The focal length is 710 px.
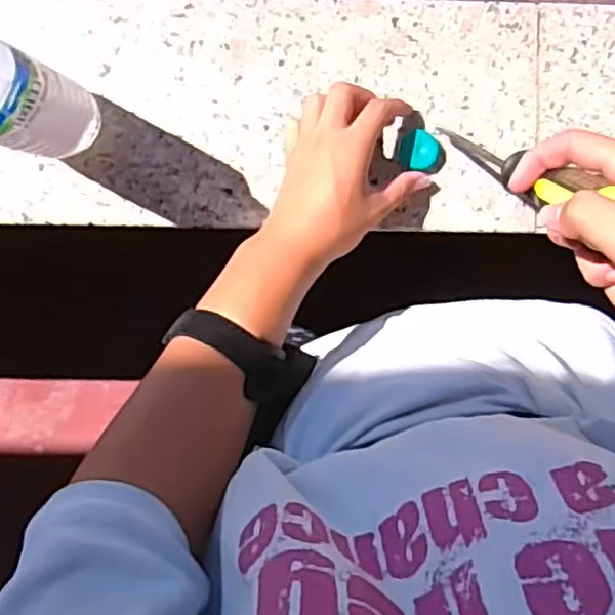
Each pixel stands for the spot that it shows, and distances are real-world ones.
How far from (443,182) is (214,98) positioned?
19.4cm

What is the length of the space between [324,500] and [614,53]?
422 millimetres

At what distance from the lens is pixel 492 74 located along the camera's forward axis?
21.21 inches

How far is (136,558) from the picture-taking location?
35.9 centimetres

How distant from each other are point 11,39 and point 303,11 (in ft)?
0.750

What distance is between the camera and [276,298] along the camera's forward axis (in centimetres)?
45.8

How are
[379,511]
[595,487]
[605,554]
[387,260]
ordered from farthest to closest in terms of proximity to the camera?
1. [387,260]
2. [379,511]
3. [595,487]
4. [605,554]

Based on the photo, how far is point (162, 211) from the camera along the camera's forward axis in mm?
568

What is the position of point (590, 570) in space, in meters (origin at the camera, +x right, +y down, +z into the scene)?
(0.101, 0.093, 0.254)

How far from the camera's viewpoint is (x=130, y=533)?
36.6 centimetres

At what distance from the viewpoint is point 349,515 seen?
33.6 centimetres

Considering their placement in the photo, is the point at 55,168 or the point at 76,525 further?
the point at 55,168

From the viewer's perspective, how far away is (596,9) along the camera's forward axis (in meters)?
0.529

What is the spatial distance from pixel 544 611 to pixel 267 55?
44.2 centimetres

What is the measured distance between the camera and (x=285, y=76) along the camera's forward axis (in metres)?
0.549

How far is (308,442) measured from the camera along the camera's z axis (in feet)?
1.444

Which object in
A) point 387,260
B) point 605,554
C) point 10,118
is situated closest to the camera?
point 605,554

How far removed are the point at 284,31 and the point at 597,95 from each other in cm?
25.8

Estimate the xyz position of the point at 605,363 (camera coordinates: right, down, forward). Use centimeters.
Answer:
(21.0, 3.9, 48.7)

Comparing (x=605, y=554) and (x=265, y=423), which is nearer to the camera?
(x=605, y=554)

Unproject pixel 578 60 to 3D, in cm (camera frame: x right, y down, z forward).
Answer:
(21.9, -19.9, 53.4)

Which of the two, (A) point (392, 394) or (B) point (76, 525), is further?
(A) point (392, 394)

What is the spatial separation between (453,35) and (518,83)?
0.065m
